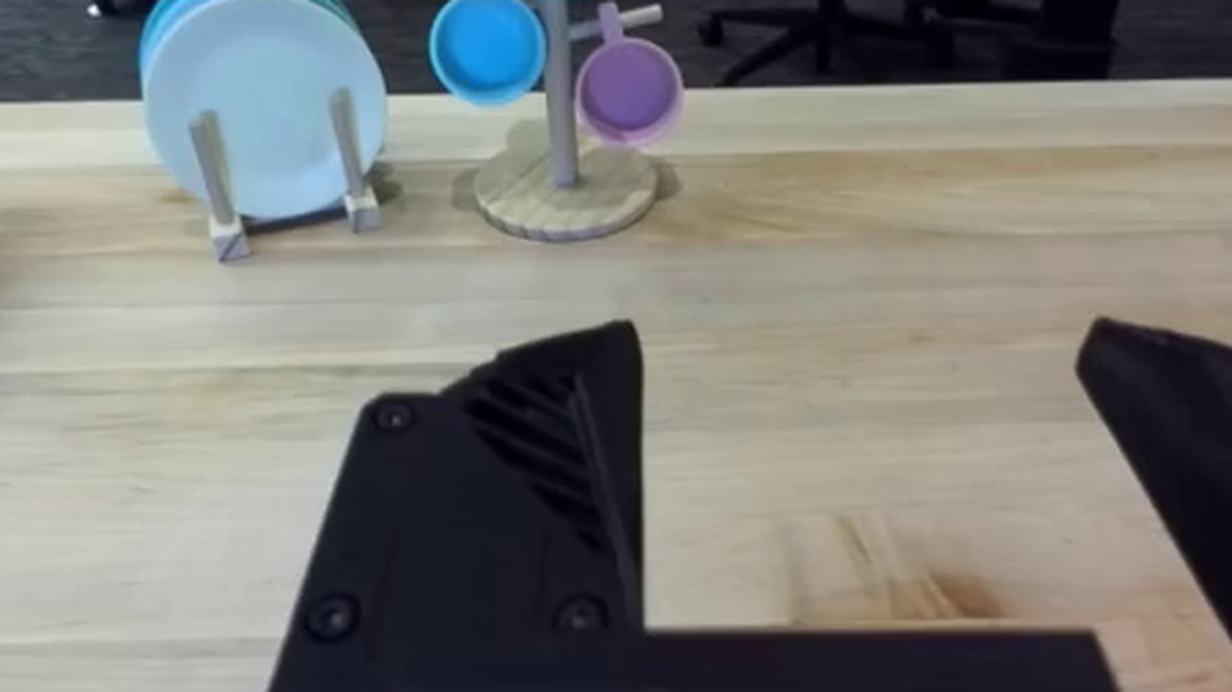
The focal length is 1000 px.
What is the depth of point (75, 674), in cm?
32.4
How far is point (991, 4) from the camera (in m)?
2.930
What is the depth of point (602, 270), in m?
0.500
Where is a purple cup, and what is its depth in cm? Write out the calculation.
Location: (629, 78)
Endpoints: (613, 145), (644, 42)
Span in pixels = √((644 − 613)² + (145 − 42)²) = 108 px
True span ≈ 5.5 cm
Distance = focal length × true span / span in pixels = 1000 × 5.5 / 108 = 50.9 cm
